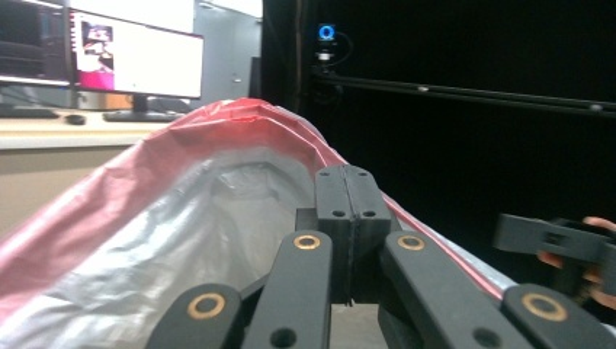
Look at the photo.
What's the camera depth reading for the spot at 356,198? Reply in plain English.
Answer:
From where the picture was taken, the spot at 356,198 is about 7.4 cm away.
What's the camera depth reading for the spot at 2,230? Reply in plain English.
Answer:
From where the picture was taken, the spot at 2,230 is about 113.3 cm away.
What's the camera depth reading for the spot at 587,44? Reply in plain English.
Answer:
From where the picture was taken, the spot at 587,44 is about 84.2 cm away.
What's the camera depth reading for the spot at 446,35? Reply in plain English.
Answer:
From where the picture was taken, the spot at 446,35 is about 110.6 cm away.
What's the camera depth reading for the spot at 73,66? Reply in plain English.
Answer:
From where the picture was taken, the spot at 73,66 is about 142.9 cm away.
